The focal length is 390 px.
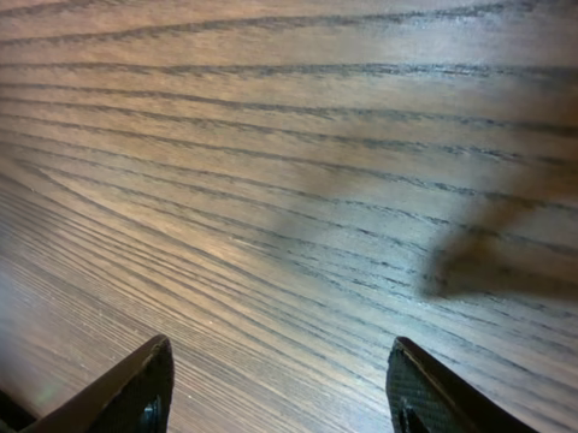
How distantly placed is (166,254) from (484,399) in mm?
120

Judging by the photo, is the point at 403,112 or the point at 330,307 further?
the point at 330,307

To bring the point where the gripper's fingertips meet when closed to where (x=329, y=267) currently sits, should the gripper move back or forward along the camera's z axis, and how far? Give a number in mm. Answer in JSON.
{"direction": "forward", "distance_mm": 20}

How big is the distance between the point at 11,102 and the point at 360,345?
16.5 centimetres

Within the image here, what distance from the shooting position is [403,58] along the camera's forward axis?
0.079 meters

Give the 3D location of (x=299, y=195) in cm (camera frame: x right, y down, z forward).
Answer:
(0.3, -0.6, 10.8)

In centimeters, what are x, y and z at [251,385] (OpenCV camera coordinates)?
(-1.6, 7.3, 16.9)

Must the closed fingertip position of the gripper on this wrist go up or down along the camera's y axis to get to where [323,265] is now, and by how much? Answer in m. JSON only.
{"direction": "up", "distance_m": 0.020}

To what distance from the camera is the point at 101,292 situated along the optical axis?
7.77 inches

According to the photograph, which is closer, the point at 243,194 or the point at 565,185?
the point at 565,185

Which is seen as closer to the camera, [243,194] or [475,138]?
[475,138]

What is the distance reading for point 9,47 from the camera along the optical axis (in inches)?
5.46

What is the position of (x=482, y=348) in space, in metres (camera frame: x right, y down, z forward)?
(0.050, 0.034, 0.103)

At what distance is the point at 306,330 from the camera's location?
0.133 meters

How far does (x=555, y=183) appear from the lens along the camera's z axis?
77 mm

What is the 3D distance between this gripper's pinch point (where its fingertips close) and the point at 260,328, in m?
0.052

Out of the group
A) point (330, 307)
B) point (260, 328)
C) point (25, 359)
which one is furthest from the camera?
point (25, 359)

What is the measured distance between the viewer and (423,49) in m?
0.077

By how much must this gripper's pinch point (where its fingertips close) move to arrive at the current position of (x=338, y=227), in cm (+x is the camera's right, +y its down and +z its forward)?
(1.6, -3.1, 1.2)

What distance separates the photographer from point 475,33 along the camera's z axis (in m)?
0.071

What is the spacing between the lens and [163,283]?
164 mm

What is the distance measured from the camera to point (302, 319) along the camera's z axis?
0.132 m

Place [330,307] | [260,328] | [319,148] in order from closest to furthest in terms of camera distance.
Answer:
[319,148] → [330,307] → [260,328]

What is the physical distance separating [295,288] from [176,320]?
0.074 m

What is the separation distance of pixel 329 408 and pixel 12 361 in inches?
14.09
